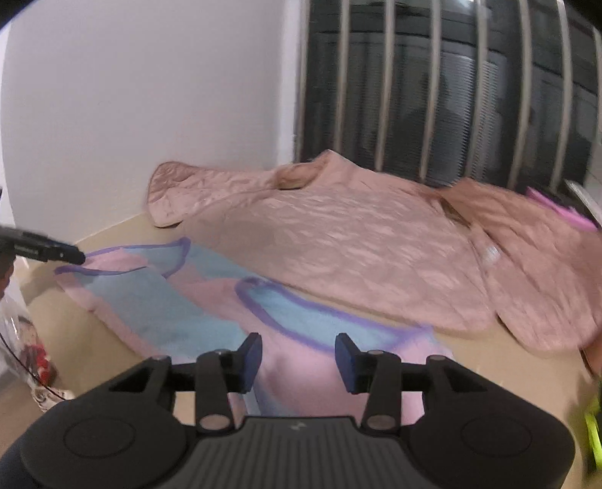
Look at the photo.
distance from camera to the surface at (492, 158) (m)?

about 0.674m

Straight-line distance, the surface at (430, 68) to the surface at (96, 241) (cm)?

about 89.8cm

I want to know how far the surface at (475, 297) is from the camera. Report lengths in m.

about 0.325m

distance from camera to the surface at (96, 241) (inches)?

about 17.9in

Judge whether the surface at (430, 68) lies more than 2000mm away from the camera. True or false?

false

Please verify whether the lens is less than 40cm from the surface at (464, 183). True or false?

false

